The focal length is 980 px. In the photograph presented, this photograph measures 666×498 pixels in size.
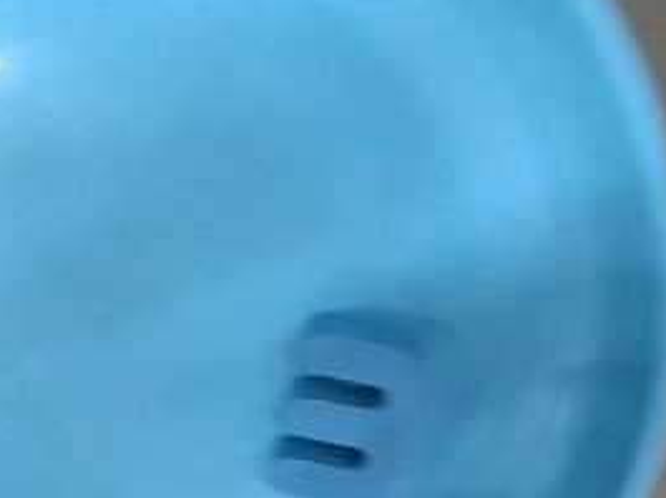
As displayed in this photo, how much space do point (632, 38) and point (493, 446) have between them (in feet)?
0.241

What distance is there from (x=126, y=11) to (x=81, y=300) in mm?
52

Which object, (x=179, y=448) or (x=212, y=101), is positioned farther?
(x=179, y=448)

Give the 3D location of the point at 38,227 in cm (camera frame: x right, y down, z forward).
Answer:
(-5.2, -0.4, 16.9)

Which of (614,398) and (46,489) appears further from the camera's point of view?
(46,489)

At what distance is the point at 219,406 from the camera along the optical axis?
18.0cm

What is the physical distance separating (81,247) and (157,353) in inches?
0.93

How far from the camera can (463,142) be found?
0.515 feet

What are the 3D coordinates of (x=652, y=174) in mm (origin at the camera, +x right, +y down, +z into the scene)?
(46, -11, 145)

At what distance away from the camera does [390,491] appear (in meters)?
0.182

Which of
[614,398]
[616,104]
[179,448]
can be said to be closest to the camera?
[616,104]

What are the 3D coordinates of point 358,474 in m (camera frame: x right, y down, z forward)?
(0.005, 0.042, 0.180)

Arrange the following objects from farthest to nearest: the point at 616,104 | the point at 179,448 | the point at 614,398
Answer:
the point at 179,448 → the point at 614,398 → the point at 616,104

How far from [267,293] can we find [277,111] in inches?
1.27

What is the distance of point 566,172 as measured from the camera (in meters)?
0.154

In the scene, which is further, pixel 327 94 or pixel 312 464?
pixel 312 464

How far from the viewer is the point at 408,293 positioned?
6.69 inches

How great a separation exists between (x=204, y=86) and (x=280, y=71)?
13 millimetres

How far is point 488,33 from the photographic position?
147mm

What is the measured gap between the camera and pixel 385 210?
0.164 m

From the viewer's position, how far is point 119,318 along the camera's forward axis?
17.4cm

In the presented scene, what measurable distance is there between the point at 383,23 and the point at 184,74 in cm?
3.3

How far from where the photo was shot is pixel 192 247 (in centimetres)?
16.9
